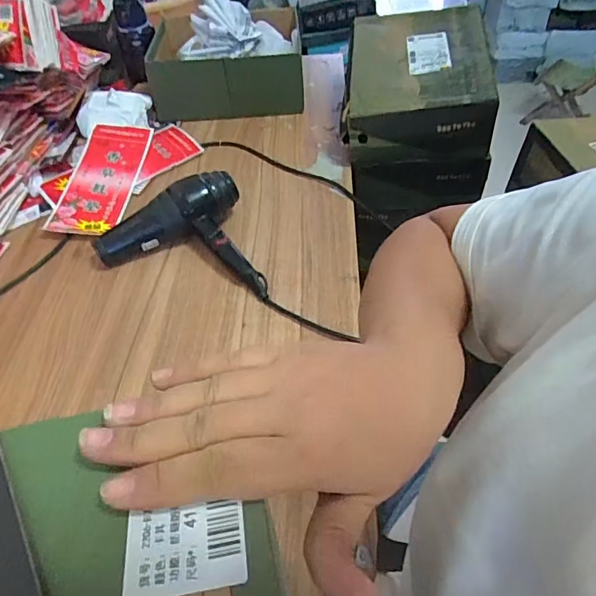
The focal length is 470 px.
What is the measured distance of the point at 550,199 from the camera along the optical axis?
11.06 inches

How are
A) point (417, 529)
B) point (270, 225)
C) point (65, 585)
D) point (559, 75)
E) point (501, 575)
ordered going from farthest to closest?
point (559, 75) → point (270, 225) → point (417, 529) → point (501, 575) → point (65, 585)

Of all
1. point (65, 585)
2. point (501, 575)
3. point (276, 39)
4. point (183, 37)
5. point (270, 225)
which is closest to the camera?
point (65, 585)

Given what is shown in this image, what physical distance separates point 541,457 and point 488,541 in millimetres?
50

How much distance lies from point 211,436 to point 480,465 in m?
0.148

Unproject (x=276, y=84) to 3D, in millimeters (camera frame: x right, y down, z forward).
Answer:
(-46, -451, 1002)

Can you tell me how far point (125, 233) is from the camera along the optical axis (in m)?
0.737

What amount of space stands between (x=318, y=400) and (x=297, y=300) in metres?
0.499

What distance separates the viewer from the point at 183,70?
0.956 m

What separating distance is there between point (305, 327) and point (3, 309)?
17.82 inches

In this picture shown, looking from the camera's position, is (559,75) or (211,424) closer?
(211,424)

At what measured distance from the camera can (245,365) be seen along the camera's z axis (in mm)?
221

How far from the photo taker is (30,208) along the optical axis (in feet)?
2.846

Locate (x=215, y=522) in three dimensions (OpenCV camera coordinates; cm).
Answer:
(-3.2, 8.8, 18.5)

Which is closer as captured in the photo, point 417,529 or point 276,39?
point 417,529

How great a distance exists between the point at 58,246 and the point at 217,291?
0.959ft

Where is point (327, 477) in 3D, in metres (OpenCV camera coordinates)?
(0.012, 0.072, 0.189)

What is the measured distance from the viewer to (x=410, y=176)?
931 mm

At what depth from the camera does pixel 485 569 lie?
228mm

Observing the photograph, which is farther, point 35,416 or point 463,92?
point 463,92

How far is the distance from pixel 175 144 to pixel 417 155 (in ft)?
1.559

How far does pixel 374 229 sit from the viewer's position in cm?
104.1

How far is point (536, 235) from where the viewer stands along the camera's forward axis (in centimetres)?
27.2
